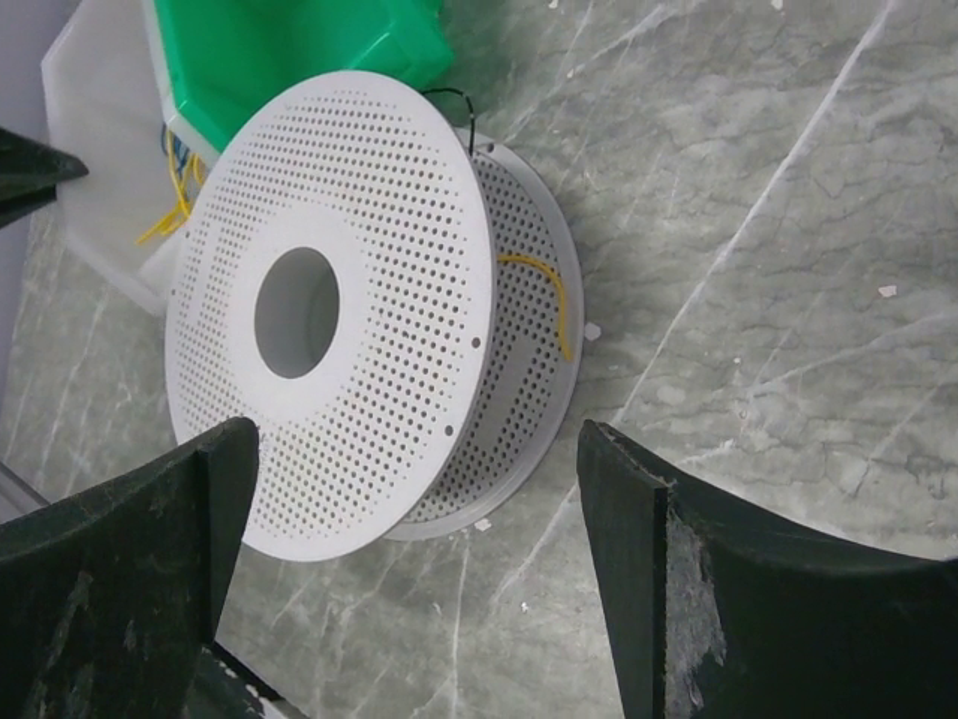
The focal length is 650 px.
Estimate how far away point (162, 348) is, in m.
0.464
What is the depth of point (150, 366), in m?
0.472
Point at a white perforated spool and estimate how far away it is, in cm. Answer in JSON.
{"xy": [343, 180], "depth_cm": 25.6}
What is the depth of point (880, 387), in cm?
19.6
